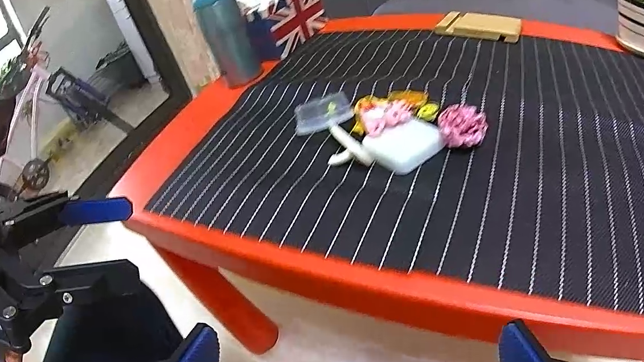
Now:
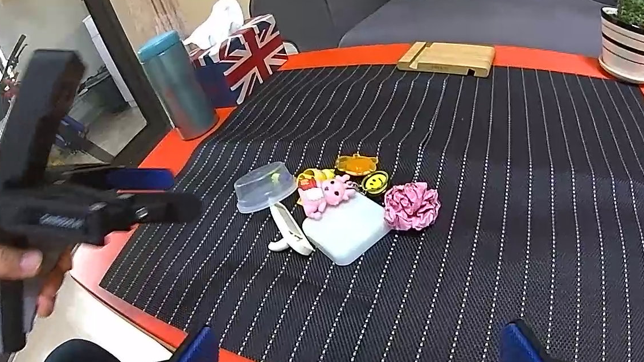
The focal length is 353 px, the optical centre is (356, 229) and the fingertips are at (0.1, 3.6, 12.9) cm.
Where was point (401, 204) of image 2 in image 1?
[455, 122]
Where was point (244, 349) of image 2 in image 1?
[309, 243]
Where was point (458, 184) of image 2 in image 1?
[499, 117]
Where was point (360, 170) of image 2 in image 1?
[412, 101]
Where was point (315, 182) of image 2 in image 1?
[375, 105]
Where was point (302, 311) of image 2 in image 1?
[365, 211]
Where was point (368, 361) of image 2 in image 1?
[433, 249]
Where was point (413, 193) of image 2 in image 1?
[464, 113]
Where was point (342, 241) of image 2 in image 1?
[402, 152]
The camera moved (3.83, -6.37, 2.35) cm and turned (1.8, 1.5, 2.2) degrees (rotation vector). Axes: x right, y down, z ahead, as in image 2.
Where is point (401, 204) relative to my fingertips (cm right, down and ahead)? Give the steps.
Same point in image 1: (455, 122)
Lens distortion: too large to triangulate
Depth ≈ 25.3 cm
Right of the camera = (x − centre x) × depth / focal length = (401 − 356) × 25.3 / 353 = 3.2 cm
Down from the camera = (y − centre y) × depth / focal length = (204 − 229) × 25.3 / 353 = -1.8 cm
From the fingertips = (right, down, depth) − fingertips = (3.2, -1.8, 25.3) − (0.1, 3.6, 12.9) = (3.1, -5.4, 12.4) cm
Would closing now pinch that exact spot? no
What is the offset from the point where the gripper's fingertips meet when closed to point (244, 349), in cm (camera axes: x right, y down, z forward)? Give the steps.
Same point in image 1: (309, 243)
Lens distortion: too large to triangulate
Depth ≈ 23.2 cm
Right of the camera ≈ -8.0 cm
Down from the camera ≈ 8.5 cm
From the fingertips = (right, down, depth) − fingertips = (-8.0, 8.5, 23.2) − (0.1, 3.6, 12.9) = (-8.1, 4.9, 10.3) cm
Would closing now pinch that exact spot? no
